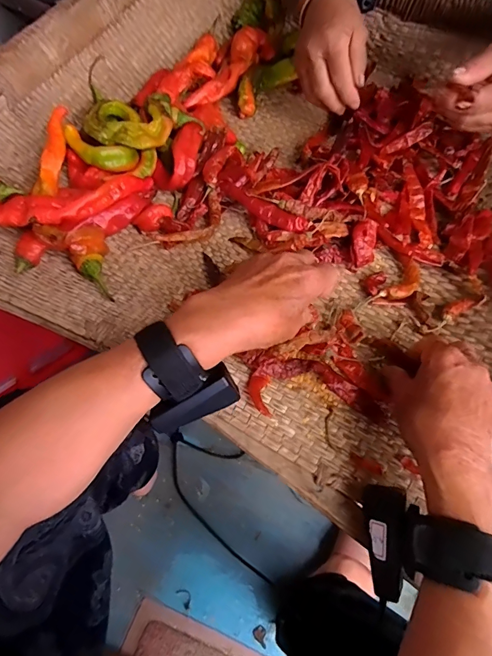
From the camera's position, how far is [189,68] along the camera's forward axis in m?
0.47

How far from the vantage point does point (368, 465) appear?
0.34 m

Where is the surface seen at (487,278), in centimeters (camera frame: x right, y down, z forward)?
(24.9, -5.1, 41.4)

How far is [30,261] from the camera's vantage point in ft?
1.21

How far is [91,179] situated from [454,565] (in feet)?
1.43

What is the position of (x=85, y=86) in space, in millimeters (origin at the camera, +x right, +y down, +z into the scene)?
(-179, -270, 449)

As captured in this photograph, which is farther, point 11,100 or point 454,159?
point 454,159

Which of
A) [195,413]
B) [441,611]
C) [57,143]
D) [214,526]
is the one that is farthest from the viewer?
[214,526]

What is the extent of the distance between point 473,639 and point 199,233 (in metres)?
0.37

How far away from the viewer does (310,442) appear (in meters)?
0.34

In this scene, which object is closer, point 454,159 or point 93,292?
point 93,292

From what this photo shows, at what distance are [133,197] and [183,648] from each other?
65.7cm

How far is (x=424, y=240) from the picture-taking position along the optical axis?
44.4cm

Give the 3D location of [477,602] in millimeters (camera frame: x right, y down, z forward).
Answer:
(129, 153, 224)

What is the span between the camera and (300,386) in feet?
1.20

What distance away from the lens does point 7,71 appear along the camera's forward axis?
0.38 m

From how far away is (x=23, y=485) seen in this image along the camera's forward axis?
0.780 ft

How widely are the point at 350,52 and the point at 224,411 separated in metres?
0.39

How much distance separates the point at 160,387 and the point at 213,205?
234 millimetres

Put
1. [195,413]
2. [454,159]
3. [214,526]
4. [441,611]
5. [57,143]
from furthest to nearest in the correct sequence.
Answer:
1. [214,526]
2. [454,159]
3. [57,143]
4. [195,413]
5. [441,611]

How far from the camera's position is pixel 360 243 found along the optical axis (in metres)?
0.42

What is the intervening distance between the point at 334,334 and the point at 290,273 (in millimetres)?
100

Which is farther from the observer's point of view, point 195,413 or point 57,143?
point 57,143
